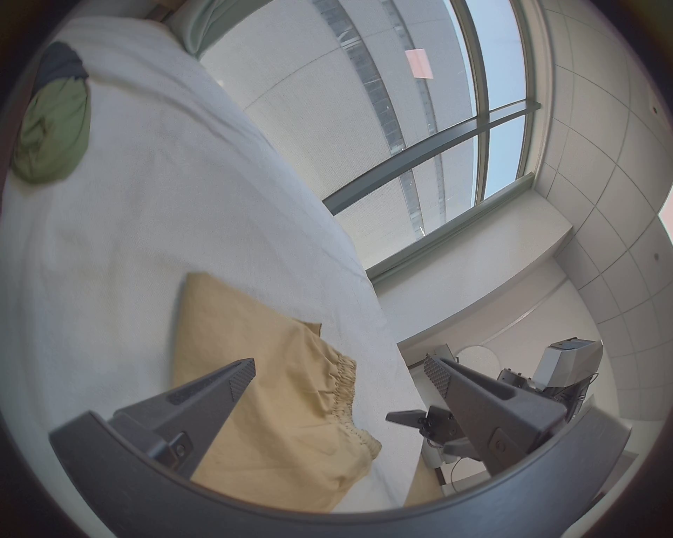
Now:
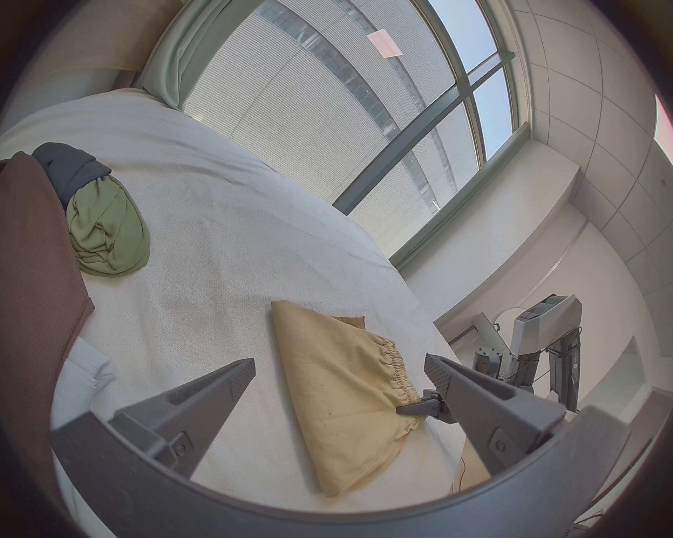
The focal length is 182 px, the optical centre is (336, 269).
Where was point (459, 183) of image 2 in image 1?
[449, 215]
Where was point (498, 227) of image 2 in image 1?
[479, 265]
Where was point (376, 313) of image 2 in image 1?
[339, 324]
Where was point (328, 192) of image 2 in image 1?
[321, 189]
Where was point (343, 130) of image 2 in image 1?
[352, 129]
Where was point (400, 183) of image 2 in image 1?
[393, 201]
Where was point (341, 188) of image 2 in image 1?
[334, 188]
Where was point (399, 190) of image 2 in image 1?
[391, 205]
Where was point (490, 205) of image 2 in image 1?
[475, 243]
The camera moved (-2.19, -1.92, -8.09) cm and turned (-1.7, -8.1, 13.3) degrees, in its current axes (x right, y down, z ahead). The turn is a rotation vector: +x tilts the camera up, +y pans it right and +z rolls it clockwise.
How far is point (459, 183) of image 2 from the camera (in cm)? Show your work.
Match in image 1: (449, 215)
Lens distortion: too large to triangulate
Depth ≈ 171.7 cm
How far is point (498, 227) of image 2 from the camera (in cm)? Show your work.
Match in image 1: (479, 265)
Lens distortion: too large to triangulate
Depth ≈ 149.3 cm
